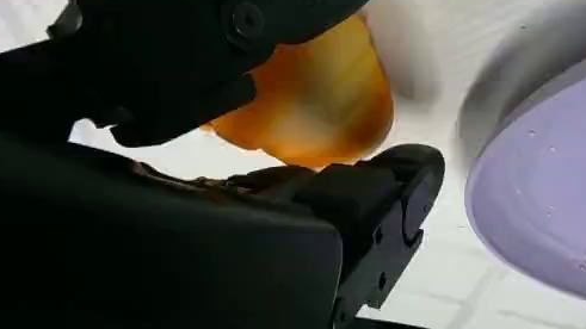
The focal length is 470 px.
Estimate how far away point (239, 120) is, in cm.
15.1
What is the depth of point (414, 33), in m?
0.17
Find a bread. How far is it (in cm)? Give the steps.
Position in the image: (318, 113)
Edges: (230, 142), (384, 75)
Apparent size = sqrt((384 - 230)**2 + (142 - 75)**2) = 168 px
Real size ~ 5.9 cm
Distance = focal length * real size / apparent size = 470 * 5.9 / 168 = 16.5 cm
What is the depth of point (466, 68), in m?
0.17
